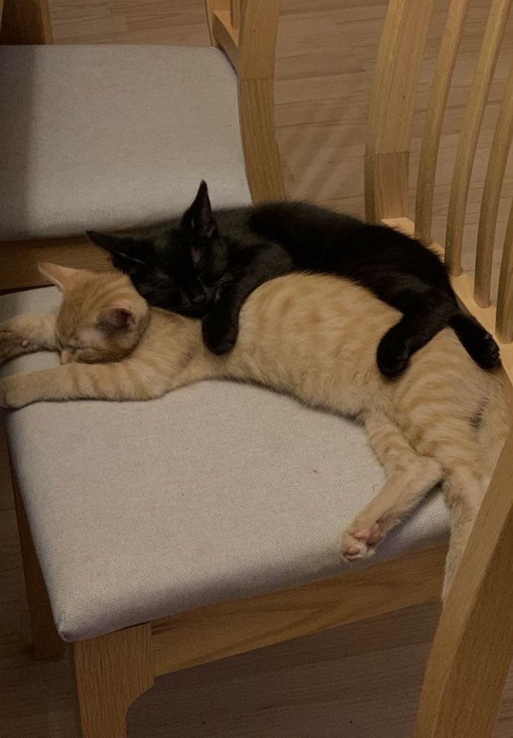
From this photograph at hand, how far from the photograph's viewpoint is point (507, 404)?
0.94 meters

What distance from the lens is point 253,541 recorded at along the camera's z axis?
796 millimetres

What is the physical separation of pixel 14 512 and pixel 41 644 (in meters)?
0.30

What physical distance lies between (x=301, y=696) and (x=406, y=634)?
0.20 metres

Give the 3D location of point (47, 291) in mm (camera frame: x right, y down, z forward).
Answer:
(-273, -102, 1146)

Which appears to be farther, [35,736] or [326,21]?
[326,21]

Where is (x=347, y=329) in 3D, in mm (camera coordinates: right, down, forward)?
(107, -46, 1031)

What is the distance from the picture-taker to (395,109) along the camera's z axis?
3.58ft

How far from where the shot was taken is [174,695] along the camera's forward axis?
1306mm

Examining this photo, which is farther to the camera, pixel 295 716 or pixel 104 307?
pixel 295 716

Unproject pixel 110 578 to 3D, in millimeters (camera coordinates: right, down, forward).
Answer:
(-128, 183, 767)

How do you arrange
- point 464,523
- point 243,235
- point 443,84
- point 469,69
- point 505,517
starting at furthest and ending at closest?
point 469,69
point 243,235
point 443,84
point 464,523
point 505,517

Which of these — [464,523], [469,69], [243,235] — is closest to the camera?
[464,523]

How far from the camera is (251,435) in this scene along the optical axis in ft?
2.99

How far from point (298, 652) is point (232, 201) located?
2.29 feet

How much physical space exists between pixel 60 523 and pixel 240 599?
0.18m

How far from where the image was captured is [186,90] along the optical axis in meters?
1.38

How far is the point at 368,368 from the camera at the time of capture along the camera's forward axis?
99 centimetres

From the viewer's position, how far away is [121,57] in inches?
56.6

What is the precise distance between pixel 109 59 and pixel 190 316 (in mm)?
534

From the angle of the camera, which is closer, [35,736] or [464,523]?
[464,523]

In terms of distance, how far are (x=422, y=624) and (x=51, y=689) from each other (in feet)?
1.90

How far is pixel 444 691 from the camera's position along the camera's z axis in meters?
0.72
